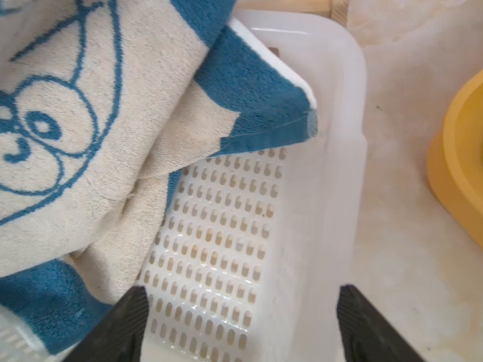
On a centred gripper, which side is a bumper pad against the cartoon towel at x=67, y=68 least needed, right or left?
right
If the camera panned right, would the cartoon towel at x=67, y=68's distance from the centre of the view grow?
yes
